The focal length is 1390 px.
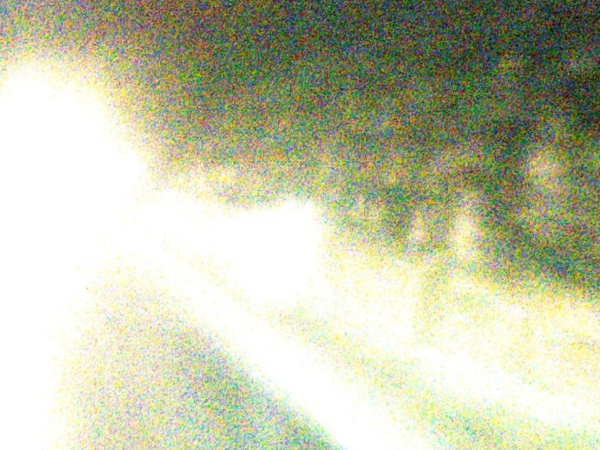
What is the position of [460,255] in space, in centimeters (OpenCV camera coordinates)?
(130, 23, 1172)

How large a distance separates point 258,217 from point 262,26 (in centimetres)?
3865

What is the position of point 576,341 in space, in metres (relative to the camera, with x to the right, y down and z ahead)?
(1.72, 0.70, 9.13)

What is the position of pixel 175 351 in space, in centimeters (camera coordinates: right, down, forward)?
(-118, 114, 1329)

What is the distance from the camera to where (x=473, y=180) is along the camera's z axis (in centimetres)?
1163

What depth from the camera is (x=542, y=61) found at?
10.4 meters

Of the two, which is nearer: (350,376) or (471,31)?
(350,376)

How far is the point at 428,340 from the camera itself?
11663 mm

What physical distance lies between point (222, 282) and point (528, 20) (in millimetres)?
10155

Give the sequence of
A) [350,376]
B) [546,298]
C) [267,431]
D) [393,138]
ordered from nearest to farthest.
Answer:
[267,431]
[546,298]
[350,376]
[393,138]

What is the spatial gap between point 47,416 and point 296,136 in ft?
39.9

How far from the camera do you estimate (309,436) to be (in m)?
8.80

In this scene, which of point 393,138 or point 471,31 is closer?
point 471,31

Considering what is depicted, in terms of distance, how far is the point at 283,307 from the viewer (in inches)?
631

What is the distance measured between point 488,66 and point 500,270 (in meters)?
2.03

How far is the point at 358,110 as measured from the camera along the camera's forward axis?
16.8m

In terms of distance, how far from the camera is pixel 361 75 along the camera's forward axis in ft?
55.1

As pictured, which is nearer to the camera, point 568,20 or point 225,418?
point 225,418

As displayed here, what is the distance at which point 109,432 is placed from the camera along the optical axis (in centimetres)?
863

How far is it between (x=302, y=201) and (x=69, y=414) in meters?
8.53

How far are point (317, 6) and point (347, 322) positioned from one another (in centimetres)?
2436

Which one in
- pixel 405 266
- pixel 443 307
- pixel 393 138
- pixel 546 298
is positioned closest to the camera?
pixel 546 298

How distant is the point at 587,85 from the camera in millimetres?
9602
